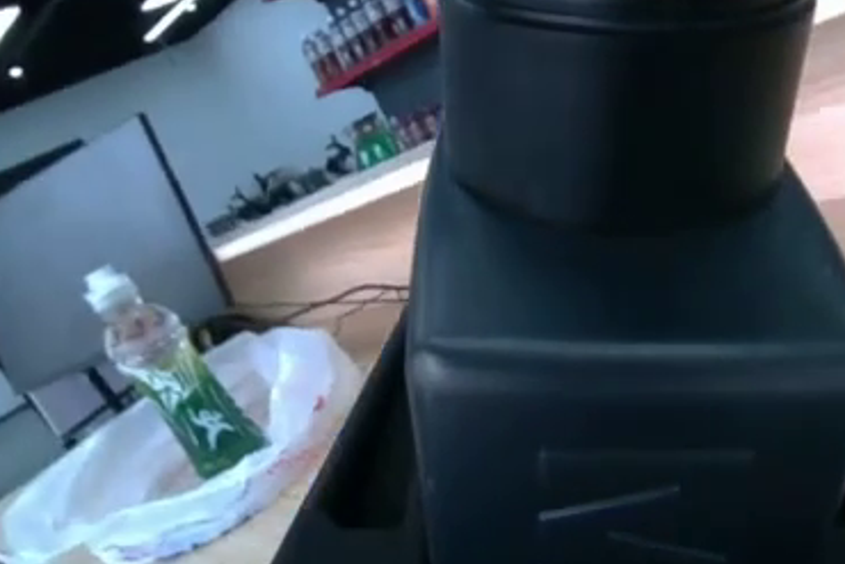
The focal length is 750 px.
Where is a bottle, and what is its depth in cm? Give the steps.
Position in the image: (154, 357)
Edge pixels: (139, 387), (192, 348)
Apparent size = √((192 − 139)² + (387 − 348)²) = 66 px
Actual size ≈ 5.8 cm
Depth = focal length × actual size ÷ apparent size = 750 × 5.8 ÷ 66 = 65.9 cm
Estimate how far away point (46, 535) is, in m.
0.733
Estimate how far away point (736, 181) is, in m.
0.065
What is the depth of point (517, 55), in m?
0.060
